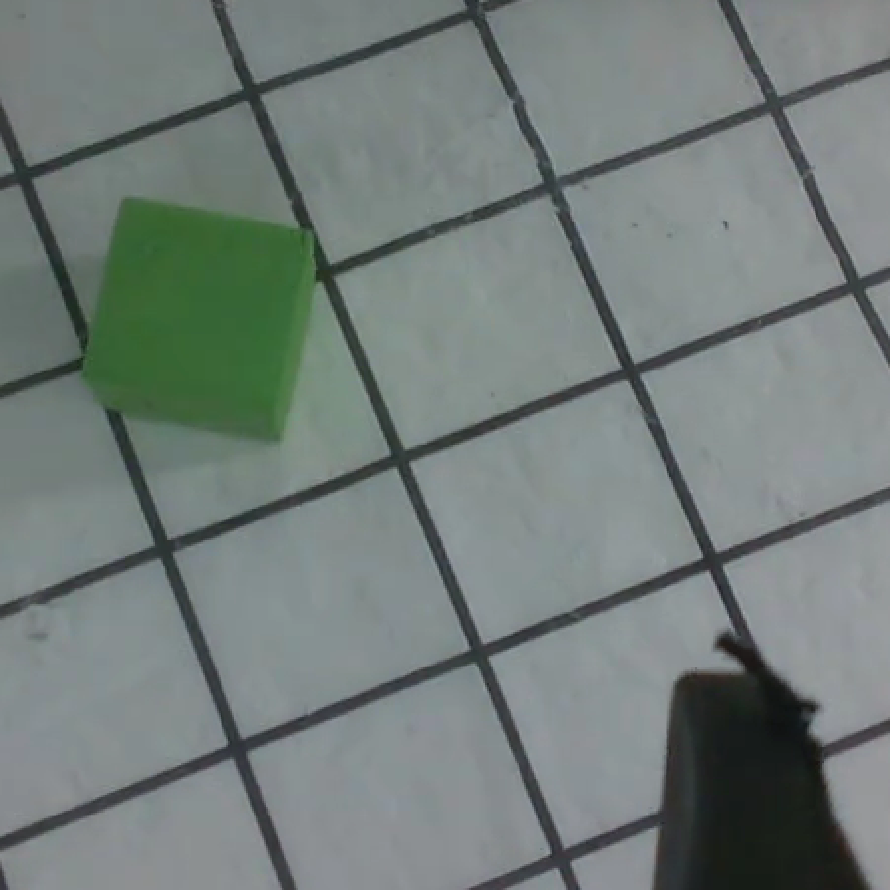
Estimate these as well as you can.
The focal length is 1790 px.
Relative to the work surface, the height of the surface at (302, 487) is 0.0 inches.
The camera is 13.2 inches above the work surface.
